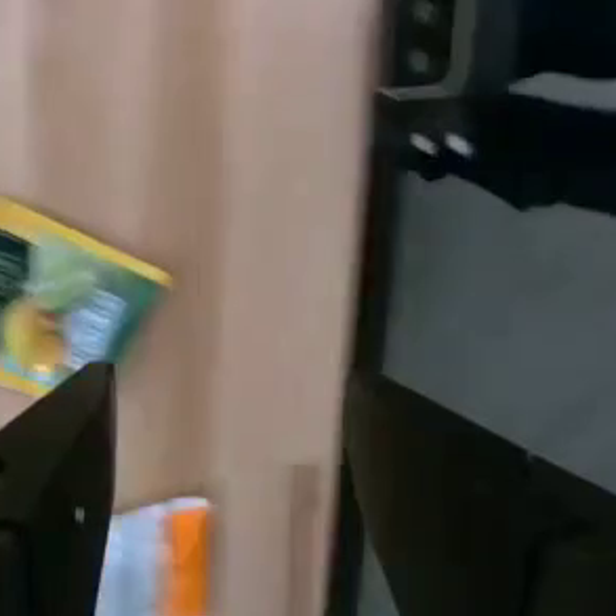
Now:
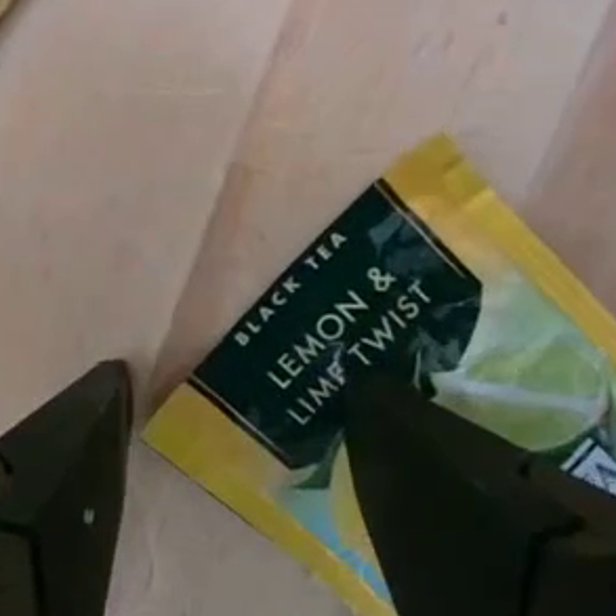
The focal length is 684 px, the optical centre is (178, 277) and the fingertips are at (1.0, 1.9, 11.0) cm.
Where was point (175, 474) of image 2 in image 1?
out of view
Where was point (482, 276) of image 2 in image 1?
[25, 241]
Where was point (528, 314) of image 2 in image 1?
[50, 248]
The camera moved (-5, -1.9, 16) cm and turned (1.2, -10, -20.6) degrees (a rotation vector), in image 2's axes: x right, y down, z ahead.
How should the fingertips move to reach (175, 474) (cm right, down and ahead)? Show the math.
Same point in image 1: out of view, so can't triangulate
Estimated depth ≈ 10.5 cm
Right of the camera = (x - centre x) · depth / focal length = (175 - 178) · 10.5 / 684 = 0.0 cm
Down from the camera = (y - centre y) · depth / focal length = (474 - 277) · 10.5 / 684 = 3.0 cm
From the fingertips = (right, down, depth) - fingertips = (0.0, 3.0, 10.5) - (1.0, 1.9, 11.0) = (-1.0, 1.1, -0.5) cm
Between the fingers? yes
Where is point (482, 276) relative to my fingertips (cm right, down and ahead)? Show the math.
Same point in image 1: (25, 241)
Lens distortion: small
Without the rotation = (25, 241) rotated by (-1.2, 10, 20.6) degrees = (164, 226)
Disparity in x = 164 - 482 = -318 px
Pixels from centre = 164 - 178 = -14 px
Depth = (focal length · move right - pixels from centre · move ahead) / disparity = (684 · (-5) - (-14) · 16) / (-318) = (-3420 - (-224)) / (-318) = -3196 / (-318) = 10.1 cm
Right of the camera = (x - centre x) · depth / focal length = (482 - 178) · 10.1 / 684 = 4.5 cm
Down from the camera = (y - centre y) · depth / focal length = (276 - 277) · 10.1 / 684 = 0.0 cm
From the fingertips = (right, down, depth) - fingertips = (4.5, 0.0, 10.1) - (1.0, 1.9, 11.0) = (3.5, -1.9, -0.9) cm
Between the fingers? no
